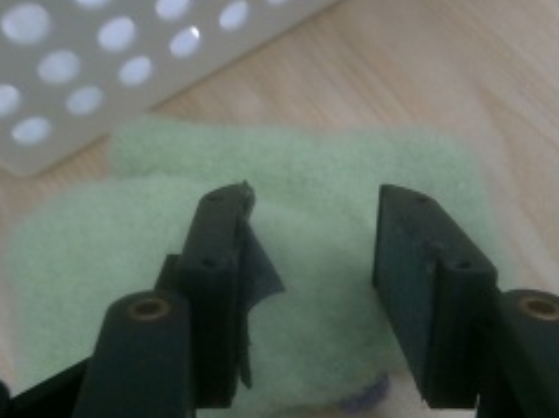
> Compute the depth of the spot at x=515, y=33 in camera coordinates. Round it. Don't use digits.
fifteen centimetres
> From where the camera is, is the spot at x=33, y=26 the more distant one compared to the spot at x=459, y=157? Return a boolean.
false
> Report the depth difference of the spot at x=242, y=211 with respect to the spot at x=520, y=330. Round it. Don't use digits.
three centimetres
> From the camera, how far is the spot at x=31, y=71? Round it. Don't use digits.
eleven centimetres
